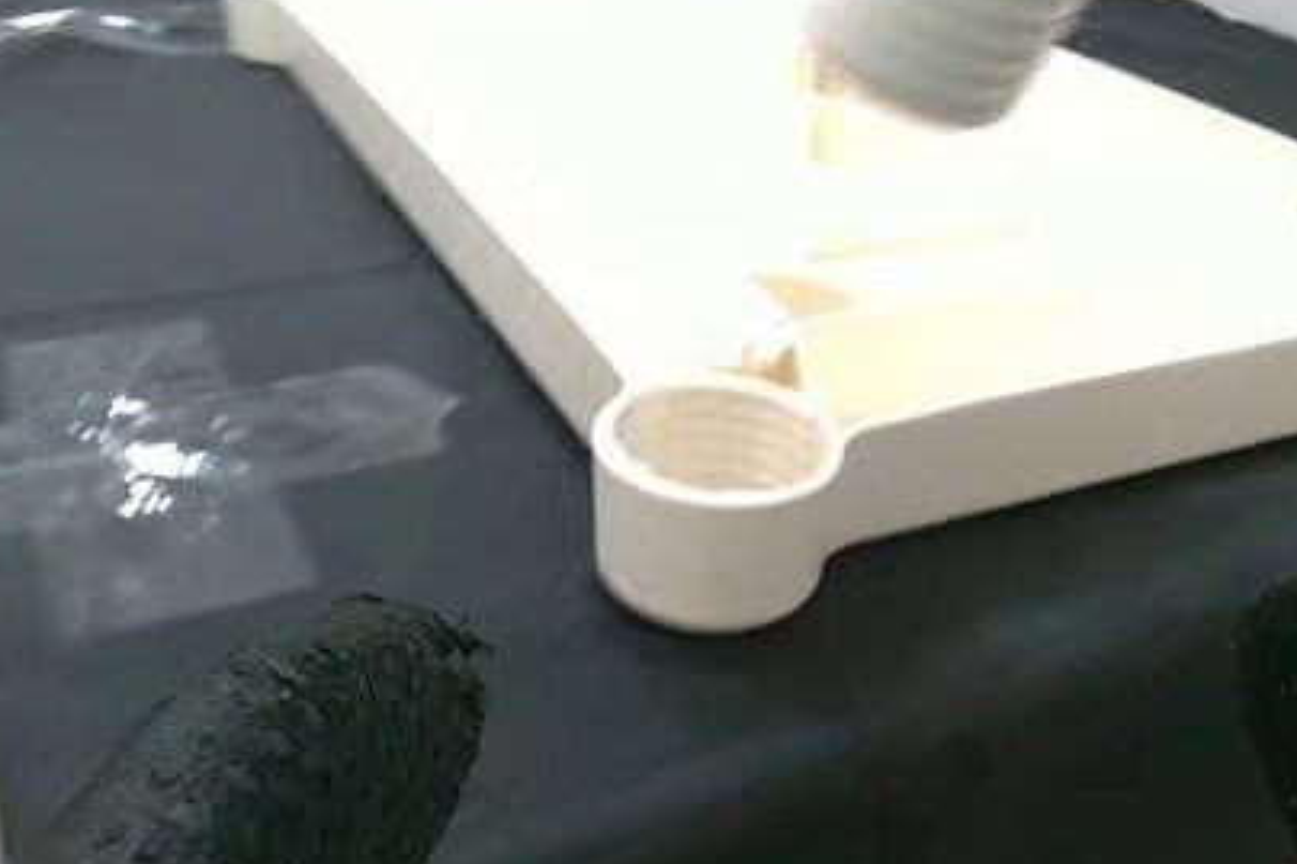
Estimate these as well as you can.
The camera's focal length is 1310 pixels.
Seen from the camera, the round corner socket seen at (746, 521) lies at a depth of 30.4 cm.
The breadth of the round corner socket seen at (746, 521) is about 5.5 cm.
